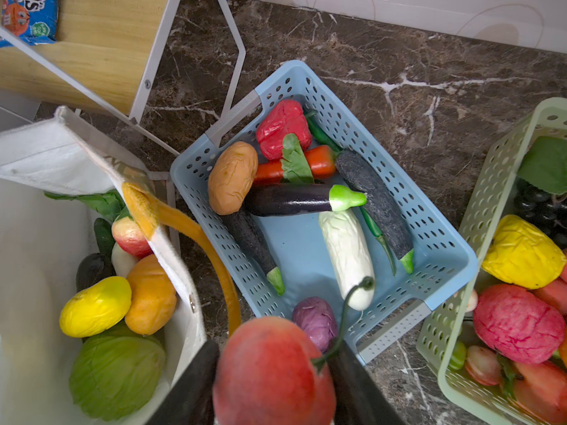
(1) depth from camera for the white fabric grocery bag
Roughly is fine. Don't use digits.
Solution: twenty-five centimetres
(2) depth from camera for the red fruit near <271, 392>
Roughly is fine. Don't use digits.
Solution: seven centimetres
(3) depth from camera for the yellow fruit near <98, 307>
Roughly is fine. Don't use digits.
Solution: twenty-four centimetres
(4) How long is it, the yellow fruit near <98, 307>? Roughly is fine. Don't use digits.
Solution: eight centimetres
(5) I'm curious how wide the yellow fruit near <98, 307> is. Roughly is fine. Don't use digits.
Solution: five centimetres
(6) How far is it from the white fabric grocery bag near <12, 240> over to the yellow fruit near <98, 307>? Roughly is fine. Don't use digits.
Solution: eleven centimetres
